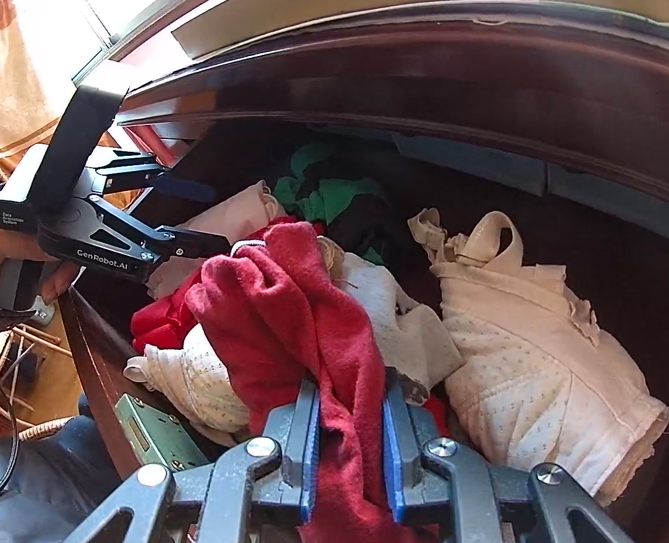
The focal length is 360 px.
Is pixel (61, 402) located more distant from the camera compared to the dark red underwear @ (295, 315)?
Yes
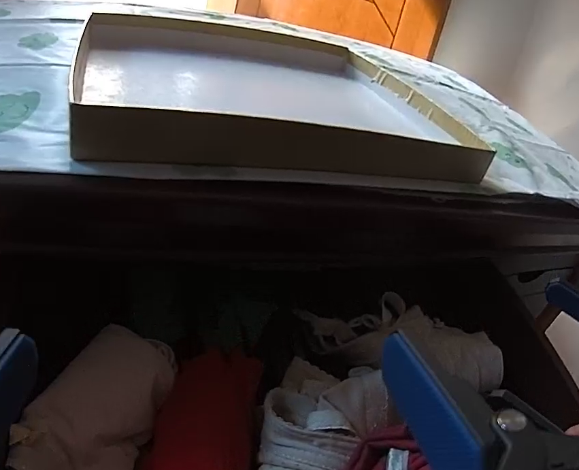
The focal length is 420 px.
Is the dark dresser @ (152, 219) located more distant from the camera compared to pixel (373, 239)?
No
